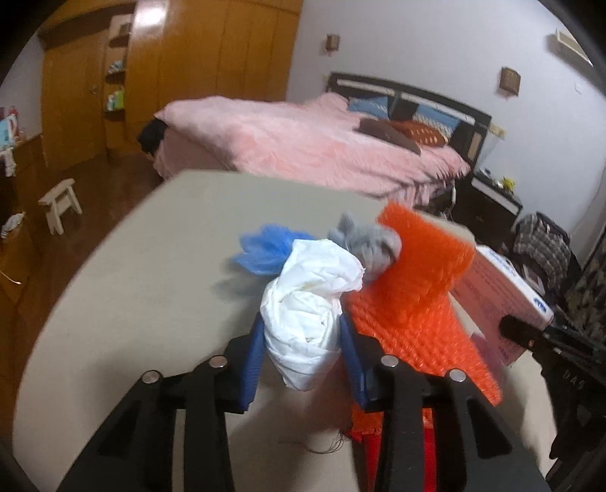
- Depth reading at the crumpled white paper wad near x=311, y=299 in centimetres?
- about 11.7 centimeters
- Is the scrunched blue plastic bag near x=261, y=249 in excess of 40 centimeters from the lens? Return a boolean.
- false
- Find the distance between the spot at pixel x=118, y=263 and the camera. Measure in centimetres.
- about 19.1 centimeters
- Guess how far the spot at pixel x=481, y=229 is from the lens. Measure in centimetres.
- about 146.5 centimeters
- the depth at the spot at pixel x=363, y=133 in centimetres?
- about 99.7 centimeters
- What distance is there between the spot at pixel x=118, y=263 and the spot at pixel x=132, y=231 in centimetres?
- about 6.0 centimeters
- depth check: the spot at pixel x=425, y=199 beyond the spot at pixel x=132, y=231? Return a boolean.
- true
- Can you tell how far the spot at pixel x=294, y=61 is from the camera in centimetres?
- about 250.5 centimeters
